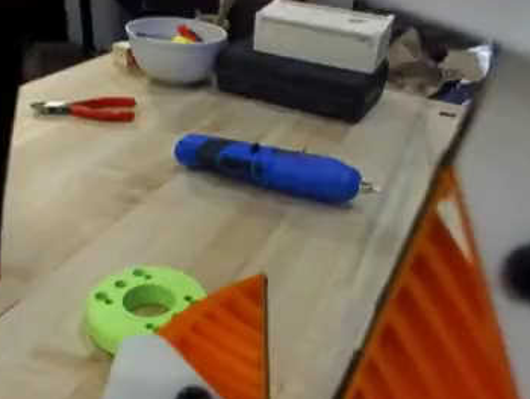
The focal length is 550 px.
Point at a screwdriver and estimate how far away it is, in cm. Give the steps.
Position in the image: (268, 166)
Edge pixels: (174, 146), (359, 188)
Size in pixels = sqrt((359 - 174)**2 + (188 - 146)**2) = 190 px
Actual size ~ 20.7 cm
Depth = focal length * actual size / size in pixels = 550 * 20.7 / 190 = 59.9 cm
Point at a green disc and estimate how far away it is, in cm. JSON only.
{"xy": [146, 304], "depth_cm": 42.4}
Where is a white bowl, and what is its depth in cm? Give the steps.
Position in the image: (173, 46)
Edge pixels: (130, 50), (218, 50)
Size in pixels = 218 - 130 = 88 px
Actual size ~ 12.9 cm
Depth = focal length * actual size / size in pixels = 550 * 12.9 / 88 = 80.6 cm
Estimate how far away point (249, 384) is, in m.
0.14
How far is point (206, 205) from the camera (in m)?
0.57
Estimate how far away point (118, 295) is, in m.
0.41
